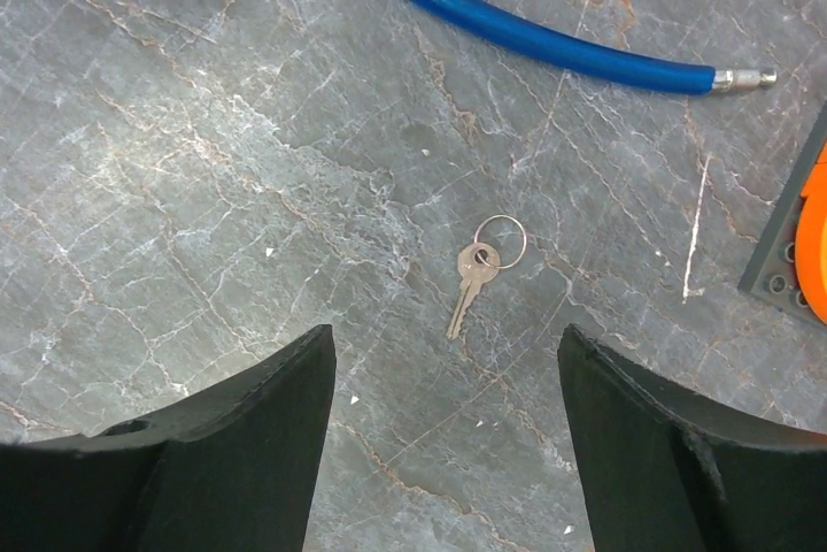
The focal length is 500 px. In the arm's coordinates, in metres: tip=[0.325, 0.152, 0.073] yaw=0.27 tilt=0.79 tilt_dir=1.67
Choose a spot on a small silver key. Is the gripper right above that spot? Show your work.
Small silver key: at (477, 273)
Spot straight below the gripper: (423, 299)
Error right in the picture ~ 0.023 m
Error up in the picture ~ 0.011 m
Picture right, in the arm's axes = (cos(yaw), sin(yaw)) = (cos(0.27), sin(0.27)) = (0.964, 0.267)
Picture up, in the arm's axes = (-sin(yaw), cos(yaw)) = (-0.267, 0.964)
Move = error right * picture right + error up * picture up = 0.023 * (0.964, 0.267) + 0.011 * (-0.267, 0.964) = (0.019, 0.017) m
Target = tip + move = (0.325, 0.152) + (0.019, 0.017) = (0.344, 0.169) m
Distance to move = sqrt(0.019**2 + 0.017**2) = 0.025 m
Lined up (within 0.02 m)? 0.025 >= 0.02, so no
